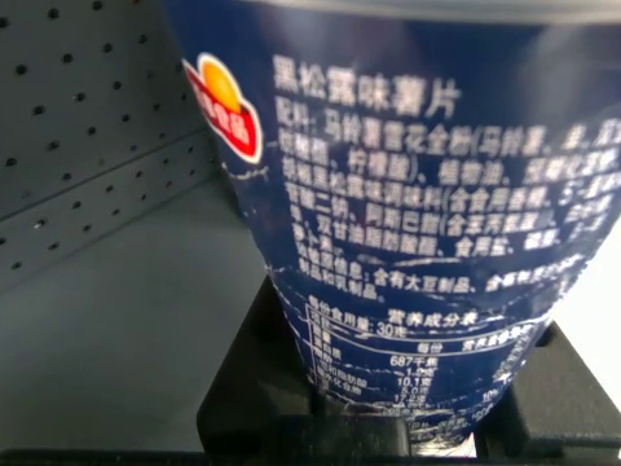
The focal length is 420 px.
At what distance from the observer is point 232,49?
3.9cm

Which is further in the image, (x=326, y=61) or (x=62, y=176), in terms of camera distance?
(x=62, y=176)

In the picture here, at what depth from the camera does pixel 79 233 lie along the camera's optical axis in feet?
1.047

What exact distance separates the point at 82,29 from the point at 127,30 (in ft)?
0.091

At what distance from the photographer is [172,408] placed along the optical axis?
0.255m

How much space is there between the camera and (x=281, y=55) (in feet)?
0.117

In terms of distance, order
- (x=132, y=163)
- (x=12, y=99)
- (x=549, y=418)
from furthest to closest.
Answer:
(x=132, y=163) → (x=12, y=99) → (x=549, y=418)

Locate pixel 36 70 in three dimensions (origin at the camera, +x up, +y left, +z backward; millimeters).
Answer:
(88, 147, -245)

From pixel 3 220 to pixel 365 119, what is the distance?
302 mm

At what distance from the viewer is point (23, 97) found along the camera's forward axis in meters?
0.248

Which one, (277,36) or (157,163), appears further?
(157,163)

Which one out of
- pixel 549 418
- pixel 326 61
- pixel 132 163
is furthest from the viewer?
pixel 132 163

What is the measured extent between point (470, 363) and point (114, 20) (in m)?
0.284

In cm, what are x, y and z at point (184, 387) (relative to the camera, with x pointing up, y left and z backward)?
(-9.4, 7.5, -26.4)

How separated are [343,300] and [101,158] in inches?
11.71

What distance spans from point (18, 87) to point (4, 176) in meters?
0.052

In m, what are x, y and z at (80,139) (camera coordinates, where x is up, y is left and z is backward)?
(0.060, 0.145, -0.285)

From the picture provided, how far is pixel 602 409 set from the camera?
69 millimetres

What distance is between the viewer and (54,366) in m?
0.262

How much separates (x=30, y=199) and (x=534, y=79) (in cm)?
31.1

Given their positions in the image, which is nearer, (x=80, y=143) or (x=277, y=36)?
(x=277, y=36)

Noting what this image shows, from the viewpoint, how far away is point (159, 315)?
0.296 meters

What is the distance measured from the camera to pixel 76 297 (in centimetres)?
29.7
